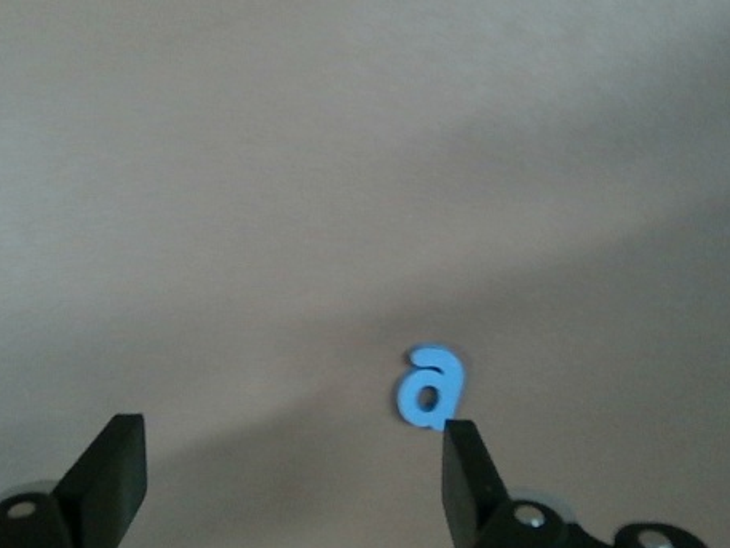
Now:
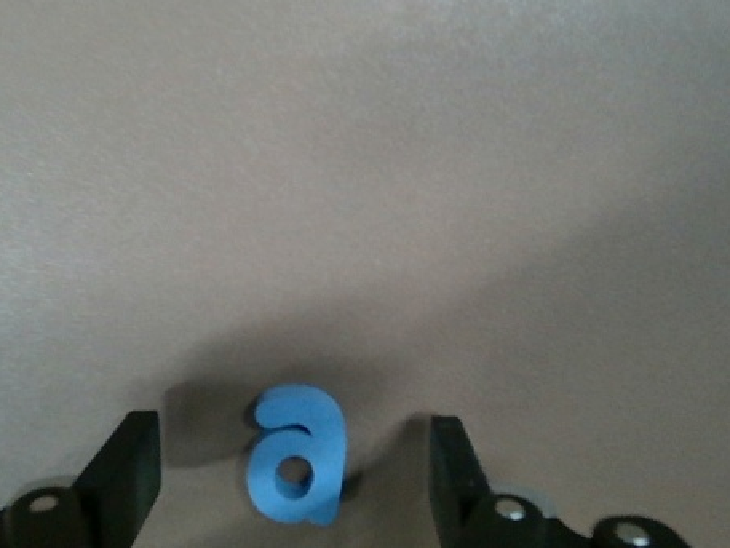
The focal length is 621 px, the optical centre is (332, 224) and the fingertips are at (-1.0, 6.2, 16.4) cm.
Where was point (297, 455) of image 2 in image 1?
[432, 385]
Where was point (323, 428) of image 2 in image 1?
[451, 372]
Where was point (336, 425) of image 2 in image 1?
[459, 372]
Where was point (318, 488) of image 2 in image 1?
[442, 407]
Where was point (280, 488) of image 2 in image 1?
[418, 404]
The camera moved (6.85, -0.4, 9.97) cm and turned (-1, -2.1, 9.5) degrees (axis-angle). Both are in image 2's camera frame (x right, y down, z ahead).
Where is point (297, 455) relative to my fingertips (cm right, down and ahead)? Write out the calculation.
In image 1: (432, 385)
Lens distortion: small
Without the rotation = (432, 385) rotated by (1, 2.1, -9.5) degrees = (479, 354)
Parallax in x = 479 - 297 = 182 px
Pixels from centre = 479 - 332 = 147 px
Depth = (focal length * move right - pixels from centre * move ahead) / parallax = (621 * 6.85 - 147 * 9.97) / 182 = (4253.85 - 1465.59) / 182 = 2788.26 / 182 = 15.3 cm
Right of the camera = (x - centre x) * depth / focal length = (297 - 332) * 15.3 / 621 = -0.9 cm
Down from the camera = (y - centre y) * depth / focal length = (455 - 224) * 15.3 / 621 = 5.7 cm
From the fingertips = (right, down, depth) - fingertips = (-0.9, 5.7, 15.3) - (-1.0, 6.2, 16.4) = (0.1, -0.5, -1.1) cm
Between the fingers? yes
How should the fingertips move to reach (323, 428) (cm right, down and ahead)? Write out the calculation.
In image 1: (451, 372)
Lens distortion: small
Without the rotation = (451, 372) rotated by (1, 2.1, -9.5) degrees = (496, 338)
Parallax in x = 496 - 323 = 173 px
Pixels from centre = 496 - 332 = 164 px
Depth = (focal length * move right - pixels from centre * move ahead) / parallax = (621 * 6.85 - 164 * 9.97) / 173 = (4253.85 - 1635.08) / 173 = 2618.77 / 173 = 15.1 cm
Right of the camera = (x - centre x) * depth / focal length = (323 - 332) * 15.1 / 621 = -0.2 cm
Down from the camera = (y - centre y) * depth / focal length = (428 - 224) * 15.1 / 621 = 5.0 cm
From the fingertips = (right, down, depth) - fingertips = (-0.2, 5.0, 15.1) - (-1.0, 6.2, 16.4) = (0.8, -1.2, -1.3) cm
Between the fingers? maybe
